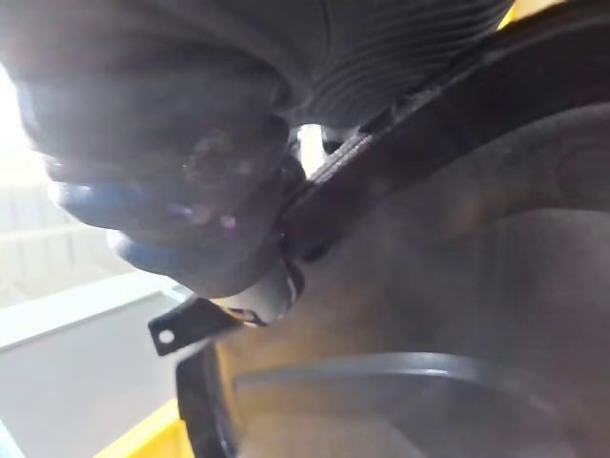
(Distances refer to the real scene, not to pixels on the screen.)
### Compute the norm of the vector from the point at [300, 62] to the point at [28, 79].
It's about 5.2 cm.

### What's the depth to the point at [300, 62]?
The depth is 6.8 cm.

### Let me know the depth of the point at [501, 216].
Estimated at 11.2 cm.

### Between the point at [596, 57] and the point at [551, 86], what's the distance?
1.3 cm or so.

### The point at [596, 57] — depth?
It's 7.0 cm away.

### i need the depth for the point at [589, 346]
The depth is 9.7 cm.

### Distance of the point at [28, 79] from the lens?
It's roughly 4.1 cm from the lens.

